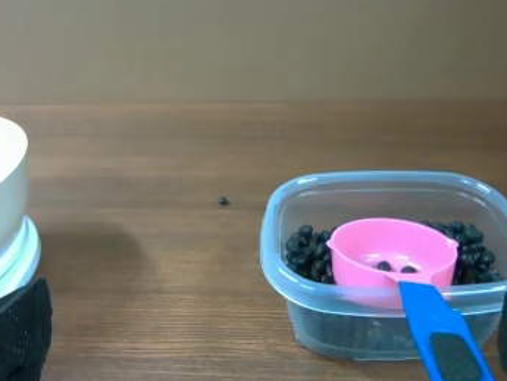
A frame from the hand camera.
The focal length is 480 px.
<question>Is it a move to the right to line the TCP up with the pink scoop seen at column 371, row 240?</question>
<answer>Yes</answer>
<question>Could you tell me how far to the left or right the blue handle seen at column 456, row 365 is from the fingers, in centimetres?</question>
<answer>Right 7 centimetres</answer>
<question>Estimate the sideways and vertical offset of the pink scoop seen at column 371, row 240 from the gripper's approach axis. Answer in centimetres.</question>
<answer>Right 6 centimetres and down 12 centimetres</answer>
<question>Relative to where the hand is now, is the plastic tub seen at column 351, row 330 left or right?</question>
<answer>Right</answer>
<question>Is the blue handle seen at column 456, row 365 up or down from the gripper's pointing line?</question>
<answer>Down</answer>
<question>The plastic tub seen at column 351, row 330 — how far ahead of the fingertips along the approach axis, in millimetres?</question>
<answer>123 millimetres</answer>
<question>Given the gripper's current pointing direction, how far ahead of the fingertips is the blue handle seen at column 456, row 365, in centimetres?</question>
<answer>6 centimetres</answer>
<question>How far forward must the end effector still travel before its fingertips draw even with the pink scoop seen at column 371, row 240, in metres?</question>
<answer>0.19 metres</answer>
